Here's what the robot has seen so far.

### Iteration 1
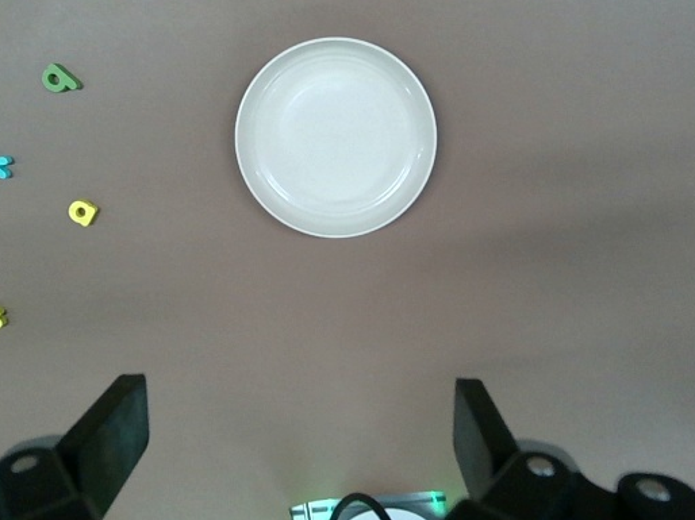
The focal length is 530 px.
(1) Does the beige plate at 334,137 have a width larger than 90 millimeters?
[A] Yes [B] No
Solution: A

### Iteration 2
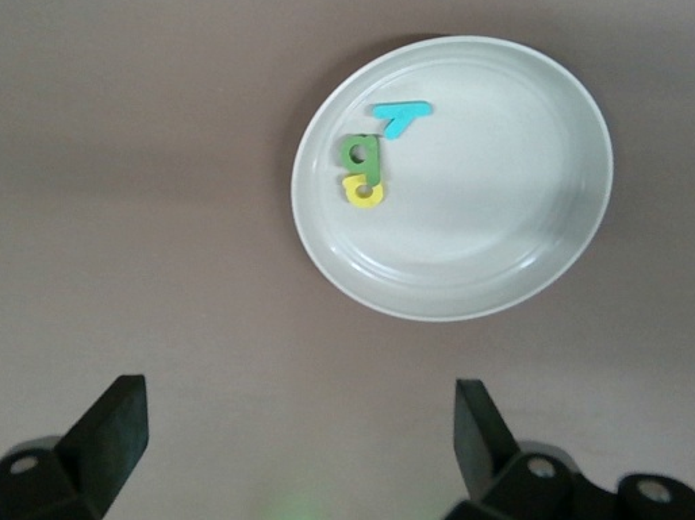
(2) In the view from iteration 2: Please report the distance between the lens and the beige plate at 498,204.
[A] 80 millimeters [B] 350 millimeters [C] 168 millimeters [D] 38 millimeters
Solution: B
